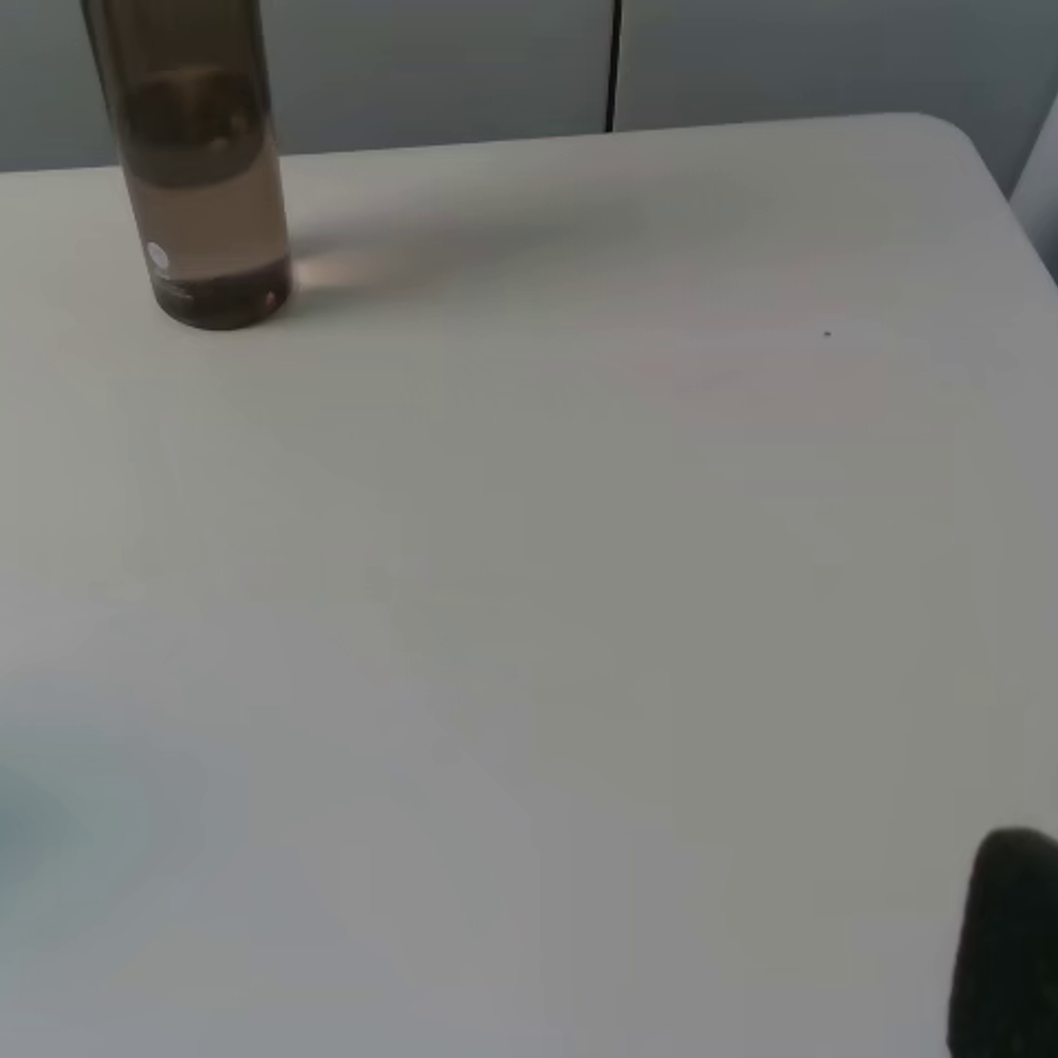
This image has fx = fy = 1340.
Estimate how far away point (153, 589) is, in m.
0.401
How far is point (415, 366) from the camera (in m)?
0.469
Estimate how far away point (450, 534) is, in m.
0.411
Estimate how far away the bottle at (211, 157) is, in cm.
45.0
